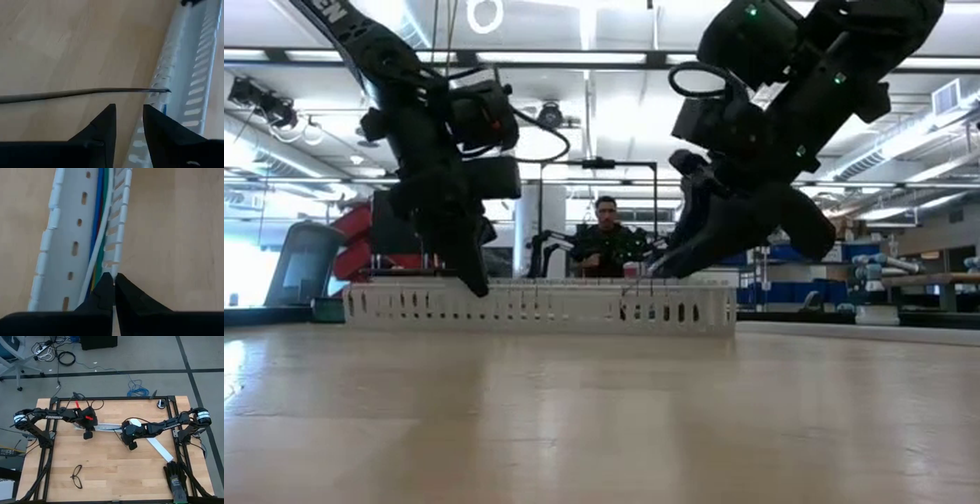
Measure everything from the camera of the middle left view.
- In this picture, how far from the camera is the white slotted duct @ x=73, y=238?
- roughly 13.6 centimeters
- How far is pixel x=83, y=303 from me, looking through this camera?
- roughly 6.3 centimeters
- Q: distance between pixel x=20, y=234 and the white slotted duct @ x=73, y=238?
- roughly 5.0 centimeters
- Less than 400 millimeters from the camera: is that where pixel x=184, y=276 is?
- yes
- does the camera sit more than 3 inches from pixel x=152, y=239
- yes
